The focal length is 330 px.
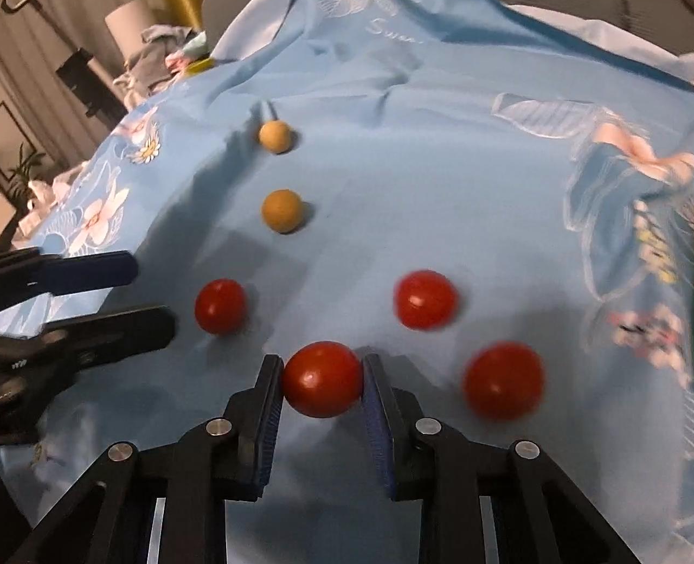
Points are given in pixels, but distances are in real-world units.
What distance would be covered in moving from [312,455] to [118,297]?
0.443 feet

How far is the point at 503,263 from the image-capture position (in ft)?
0.52

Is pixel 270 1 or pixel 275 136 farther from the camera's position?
pixel 270 1

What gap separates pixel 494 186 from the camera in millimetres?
189

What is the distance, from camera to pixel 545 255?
0.16 meters

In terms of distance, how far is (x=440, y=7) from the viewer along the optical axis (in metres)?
0.33

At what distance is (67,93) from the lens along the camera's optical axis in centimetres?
105.9

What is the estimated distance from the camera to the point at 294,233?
197 millimetres

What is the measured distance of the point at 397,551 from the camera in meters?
0.09

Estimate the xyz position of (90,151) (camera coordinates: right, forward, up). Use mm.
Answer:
(-1489, 1418, 770)

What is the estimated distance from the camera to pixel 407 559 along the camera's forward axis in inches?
3.43

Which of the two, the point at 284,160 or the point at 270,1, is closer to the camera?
the point at 284,160

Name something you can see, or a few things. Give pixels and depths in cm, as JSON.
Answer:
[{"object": "tomato", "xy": [322, 379], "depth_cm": 10.6}]

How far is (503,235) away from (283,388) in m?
0.14

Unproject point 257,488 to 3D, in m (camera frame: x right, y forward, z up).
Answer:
(-0.019, 0.062, -0.046)

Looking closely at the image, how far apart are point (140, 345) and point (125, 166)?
0.979 feet

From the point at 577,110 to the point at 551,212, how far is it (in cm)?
9.6

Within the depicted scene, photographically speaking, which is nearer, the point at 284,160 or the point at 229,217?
the point at 229,217
